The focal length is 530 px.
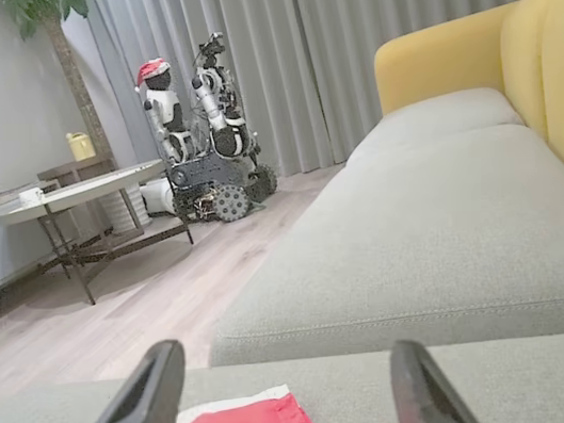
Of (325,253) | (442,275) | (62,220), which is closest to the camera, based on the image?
(442,275)

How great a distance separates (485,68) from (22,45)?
259.1 cm

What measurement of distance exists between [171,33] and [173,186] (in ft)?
4.147

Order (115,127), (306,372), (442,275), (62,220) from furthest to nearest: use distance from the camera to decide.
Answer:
(115,127)
(62,220)
(442,275)
(306,372)

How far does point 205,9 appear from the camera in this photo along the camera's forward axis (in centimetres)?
384.1

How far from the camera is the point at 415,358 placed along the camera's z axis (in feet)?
0.325

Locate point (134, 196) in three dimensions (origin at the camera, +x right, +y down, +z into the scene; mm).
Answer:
(-972, -90, 3574)

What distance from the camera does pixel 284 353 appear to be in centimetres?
65.4

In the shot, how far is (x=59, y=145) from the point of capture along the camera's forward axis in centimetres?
338.4

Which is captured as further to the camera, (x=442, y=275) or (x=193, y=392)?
(x=442, y=275)

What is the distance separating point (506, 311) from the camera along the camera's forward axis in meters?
0.568

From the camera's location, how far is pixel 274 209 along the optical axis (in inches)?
118.28

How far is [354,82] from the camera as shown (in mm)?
3680

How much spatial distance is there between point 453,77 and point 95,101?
7.784 ft

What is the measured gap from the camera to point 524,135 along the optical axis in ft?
4.305

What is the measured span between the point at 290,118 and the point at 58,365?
2.592 m

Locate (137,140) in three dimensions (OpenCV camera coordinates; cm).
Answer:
(-110.0, -52.6, 418.1)

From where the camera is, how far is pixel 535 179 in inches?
36.17

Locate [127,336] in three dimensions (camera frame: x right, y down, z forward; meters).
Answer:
(-0.519, 0.416, 1.726)

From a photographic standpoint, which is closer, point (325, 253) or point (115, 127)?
point (325, 253)

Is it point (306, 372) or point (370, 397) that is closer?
point (370, 397)

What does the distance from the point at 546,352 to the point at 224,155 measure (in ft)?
9.305

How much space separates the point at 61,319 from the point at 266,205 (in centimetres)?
142.3
